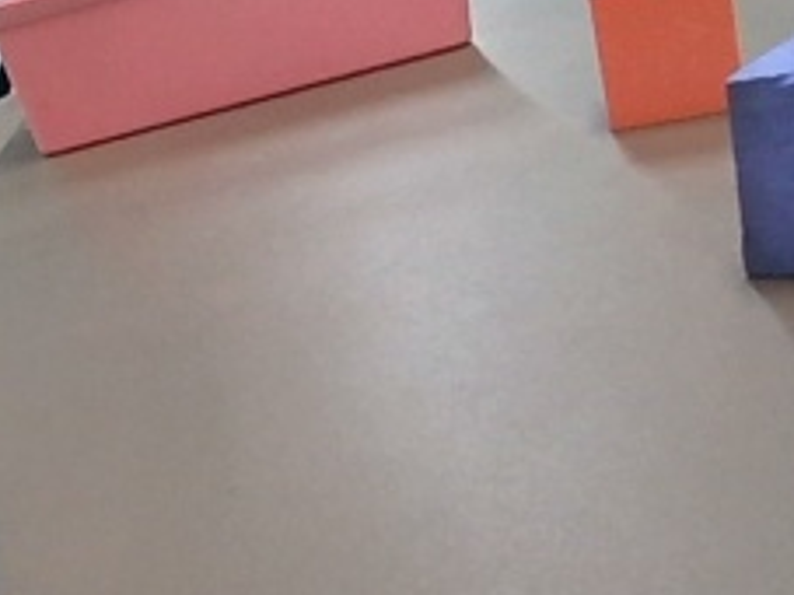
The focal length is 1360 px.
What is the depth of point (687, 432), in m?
0.347
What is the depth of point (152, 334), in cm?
52.6
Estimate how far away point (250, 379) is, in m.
0.458
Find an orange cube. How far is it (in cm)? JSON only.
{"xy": [666, 19], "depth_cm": 59.9}
